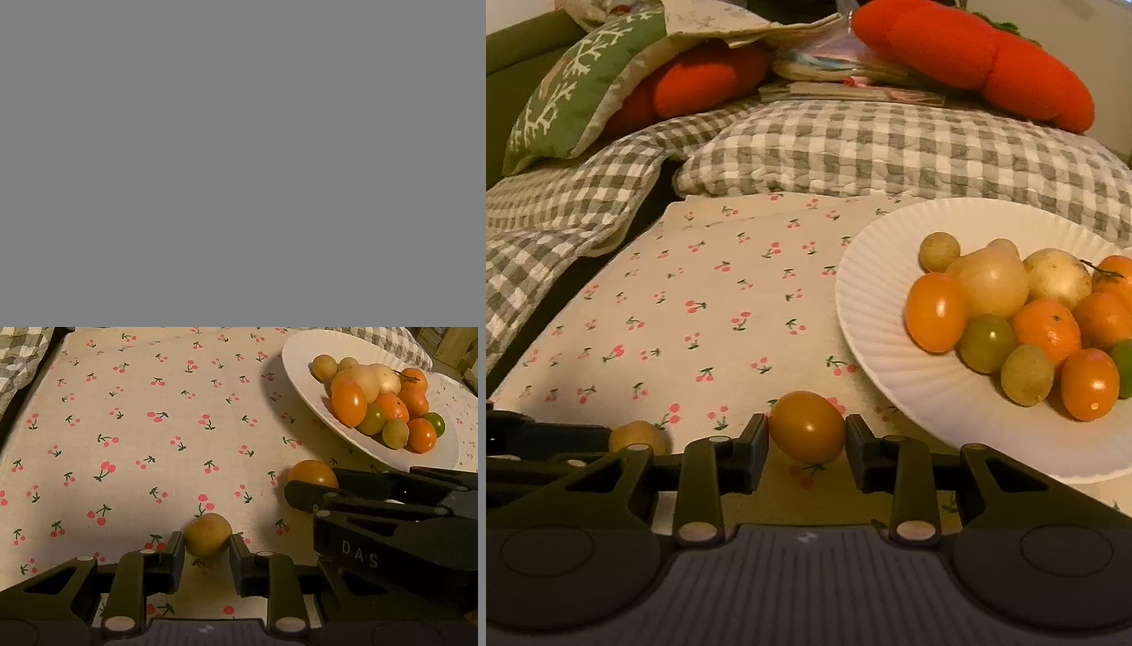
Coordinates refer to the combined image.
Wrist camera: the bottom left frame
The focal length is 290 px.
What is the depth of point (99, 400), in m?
0.238
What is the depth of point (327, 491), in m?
0.157
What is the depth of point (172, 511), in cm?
18.7
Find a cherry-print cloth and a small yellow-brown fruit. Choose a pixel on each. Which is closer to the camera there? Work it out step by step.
Cherry-print cloth: pixel (145, 424), depth ~ 22.8 cm
Small yellow-brown fruit: pixel (208, 534), depth ~ 15.5 cm
Comparison: 15.5 < 22.8
Closer: small yellow-brown fruit
